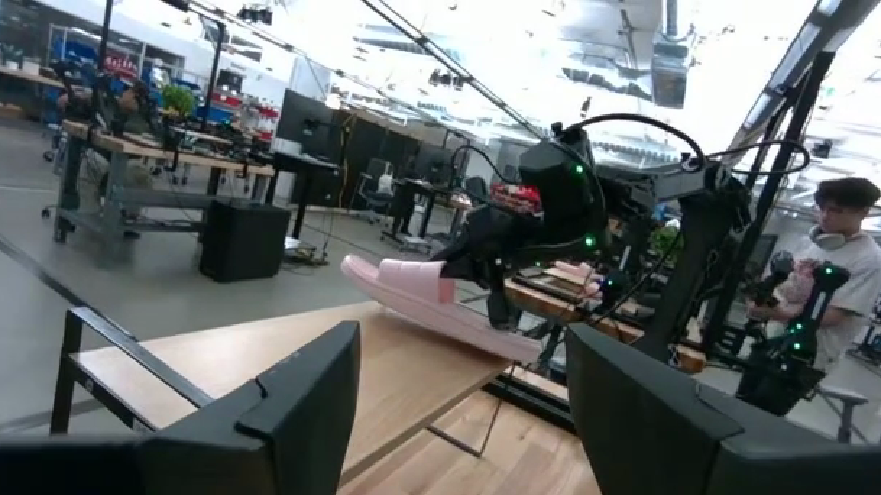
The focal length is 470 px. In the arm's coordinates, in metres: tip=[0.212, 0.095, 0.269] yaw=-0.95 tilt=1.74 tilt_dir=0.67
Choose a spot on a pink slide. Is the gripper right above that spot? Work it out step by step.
Pink slide: at (405, 284)
Spot straight below the gripper: below the image
Gap right in the image ~ -0.016 m
Gap up in the image ~ 0.415 m
Image right, in the arm's axes = (cos(yaw), sin(yaw)) = (cos(-0.95), sin(-0.95)) = (0.582, -0.813)
Image up, in the arm's axes = (-sin(yaw), cos(yaw)) = (0.813, 0.582)
Move = gap right * image right + gap up * image up = -0.016 * (0.582, -0.813) + 0.415 * (0.813, 0.582) = (0.328, 0.255) m
New position = tip + move = (0.212, 0.095) + (0.328, 0.255) = (0.540, 0.350) m
Distance to move = sqrt(0.328**2 + 0.255**2) = 0.415 m
Lined up (within 0.02 m)? 0.415 >= 0.02, so no
